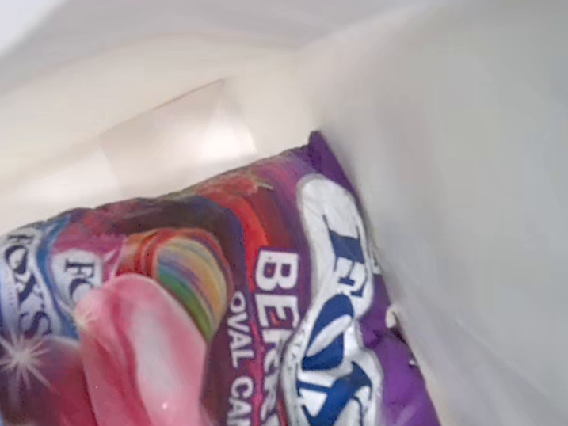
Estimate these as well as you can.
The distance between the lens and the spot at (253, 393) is 11.0 centimeters.
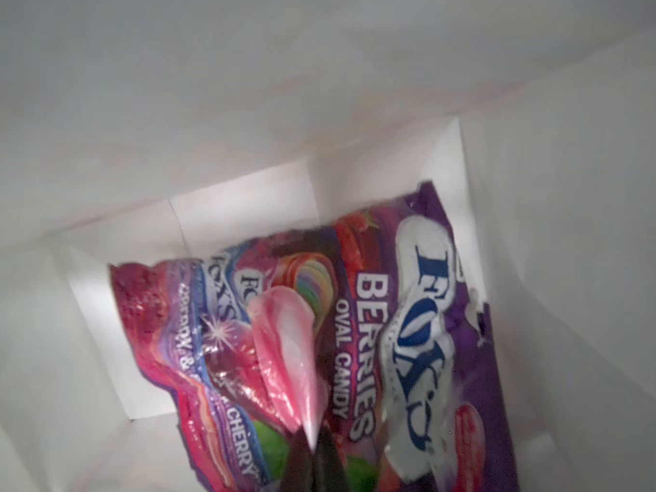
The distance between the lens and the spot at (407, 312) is 12.2 centimeters.
